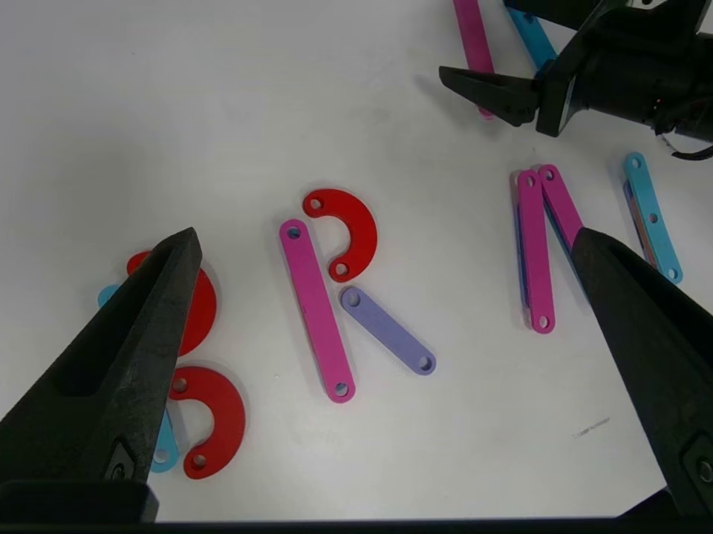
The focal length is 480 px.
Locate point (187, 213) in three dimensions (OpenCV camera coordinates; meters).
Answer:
(-0.115, -0.037, 0.326)

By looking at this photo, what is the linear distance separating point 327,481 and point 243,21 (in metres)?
0.337

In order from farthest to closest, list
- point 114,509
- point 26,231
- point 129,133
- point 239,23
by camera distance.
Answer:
1. point 239,23
2. point 129,133
3. point 26,231
4. point 114,509

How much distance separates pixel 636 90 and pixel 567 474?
0.286m

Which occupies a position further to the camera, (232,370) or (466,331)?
(466,331)

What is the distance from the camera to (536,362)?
381 mm

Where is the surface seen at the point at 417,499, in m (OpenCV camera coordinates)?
(0.044, 0.168, 0.346)

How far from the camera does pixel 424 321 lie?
361 millimetres

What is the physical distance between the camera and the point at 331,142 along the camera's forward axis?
357 millimetres

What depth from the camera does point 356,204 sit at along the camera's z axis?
13.85 inches

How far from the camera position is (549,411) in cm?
38.0

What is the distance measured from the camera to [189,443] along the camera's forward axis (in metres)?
0.311

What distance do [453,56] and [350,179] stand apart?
140 millimetres

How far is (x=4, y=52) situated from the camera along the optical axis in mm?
309

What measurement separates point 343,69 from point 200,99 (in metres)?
0.110

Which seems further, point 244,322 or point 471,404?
point 471,404

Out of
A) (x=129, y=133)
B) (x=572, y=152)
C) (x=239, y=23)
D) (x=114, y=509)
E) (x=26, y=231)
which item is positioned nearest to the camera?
(x=114, y=509)

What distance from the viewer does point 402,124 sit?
1.223ft

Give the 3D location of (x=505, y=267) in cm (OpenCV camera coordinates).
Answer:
(11.9, 0.0, 38.2)

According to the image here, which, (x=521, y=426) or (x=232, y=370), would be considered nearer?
(x=232, y=370)

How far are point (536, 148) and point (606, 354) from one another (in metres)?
0.182

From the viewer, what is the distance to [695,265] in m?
0.431

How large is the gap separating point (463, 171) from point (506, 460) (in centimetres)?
22.6
